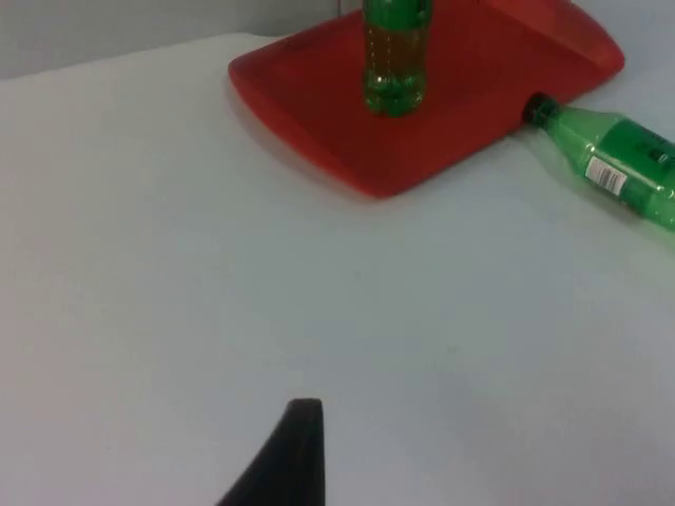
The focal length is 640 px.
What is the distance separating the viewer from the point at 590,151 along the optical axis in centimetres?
54.4

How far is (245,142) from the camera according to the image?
0.617m

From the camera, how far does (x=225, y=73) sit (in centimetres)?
69.2

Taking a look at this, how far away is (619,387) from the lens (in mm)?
447

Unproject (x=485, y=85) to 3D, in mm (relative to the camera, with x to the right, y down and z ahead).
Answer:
(148, -184, 670)

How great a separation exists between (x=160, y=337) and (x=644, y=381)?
13.49 inches

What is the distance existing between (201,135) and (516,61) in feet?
1.127

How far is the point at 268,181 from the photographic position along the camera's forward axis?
58.2 cm

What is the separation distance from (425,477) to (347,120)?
359 mm

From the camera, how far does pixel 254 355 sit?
46.3 cm

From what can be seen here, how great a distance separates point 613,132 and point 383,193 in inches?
7.64

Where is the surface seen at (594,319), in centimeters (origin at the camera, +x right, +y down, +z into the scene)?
(18.8, 4.1, 48.3)

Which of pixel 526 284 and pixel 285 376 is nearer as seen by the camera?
pixel 285 376

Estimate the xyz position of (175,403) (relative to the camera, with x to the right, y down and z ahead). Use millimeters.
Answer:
(-112, 94, 438)

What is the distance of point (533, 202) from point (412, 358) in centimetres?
19.6

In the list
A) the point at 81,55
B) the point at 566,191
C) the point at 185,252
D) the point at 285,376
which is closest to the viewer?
the point at 285,376

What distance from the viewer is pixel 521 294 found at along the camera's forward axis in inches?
19.64

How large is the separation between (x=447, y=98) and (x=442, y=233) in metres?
0.185

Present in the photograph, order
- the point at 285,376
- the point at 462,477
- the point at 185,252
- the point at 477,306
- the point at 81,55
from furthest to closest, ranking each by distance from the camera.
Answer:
the point at 81,55
the point at 185,252
the point at 477,306
the point at 285,376
the point at 462,477

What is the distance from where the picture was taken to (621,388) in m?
0.446

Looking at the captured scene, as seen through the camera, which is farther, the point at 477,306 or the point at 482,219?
the point at 482,219

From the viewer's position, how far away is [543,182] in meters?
0.580

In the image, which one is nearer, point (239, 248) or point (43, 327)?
point (43, 327)
